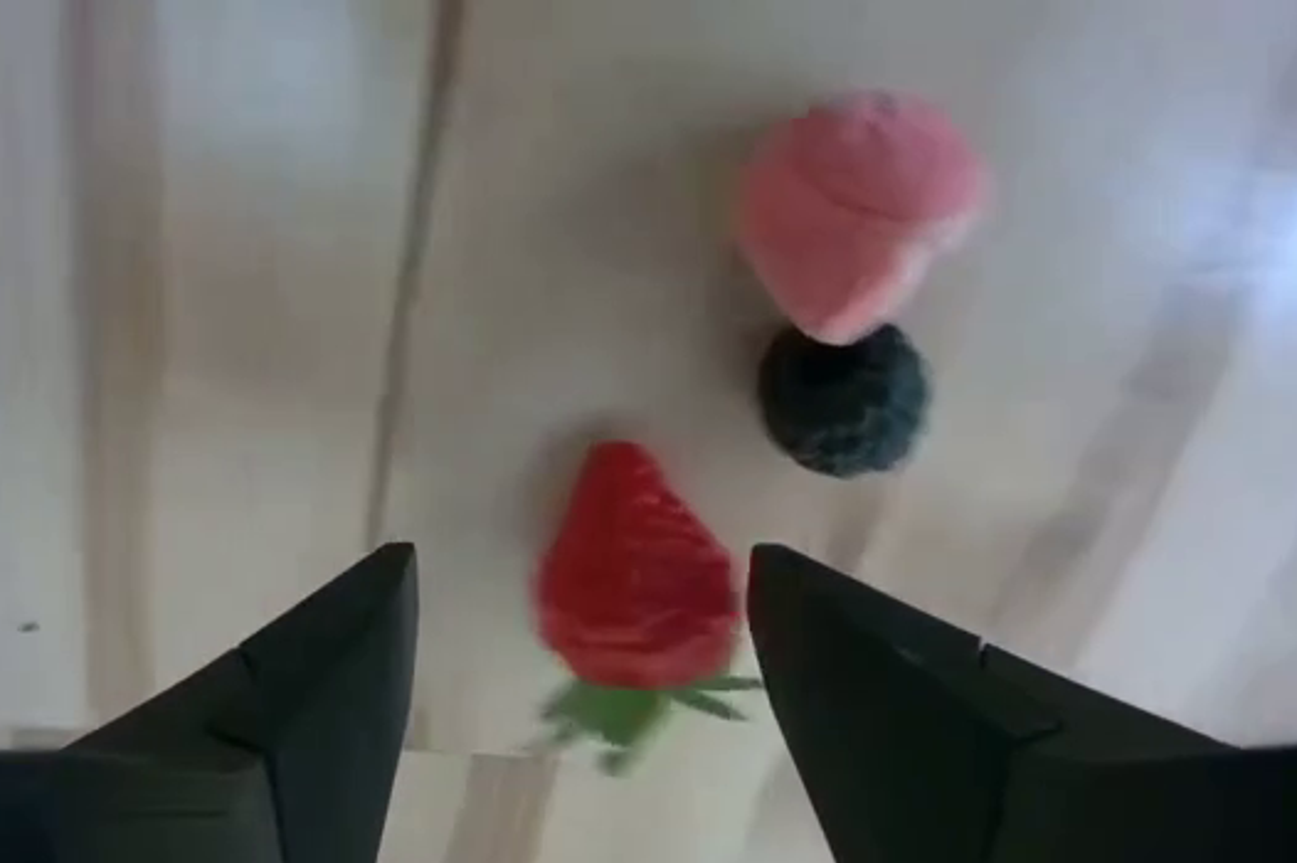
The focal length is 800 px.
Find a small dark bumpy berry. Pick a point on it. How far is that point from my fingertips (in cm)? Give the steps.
Where the fingertips would meet: pixel (608, 583), depth: about 10.9 cm
Small dark bumpy berry: pixel (842, 393), depth: about 10.7 cm
Ahead = object depth - fingertip depth = 10.7 - 10.9 = -0.2 cm
Right of the fingertips: about 3.1 cm
Down from the fingertips: about -2.6 cm
Distance = sqrt(ahead^2 + right^2 + down^2) = sqrt((-0.2)^2 + 3.1^2 + (-2.6)^2) = 4.1 cm
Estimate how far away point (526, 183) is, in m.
0.108
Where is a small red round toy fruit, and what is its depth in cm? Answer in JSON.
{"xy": [639, 602], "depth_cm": 11.9}
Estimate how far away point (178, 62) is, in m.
0.098
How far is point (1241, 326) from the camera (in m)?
0.127
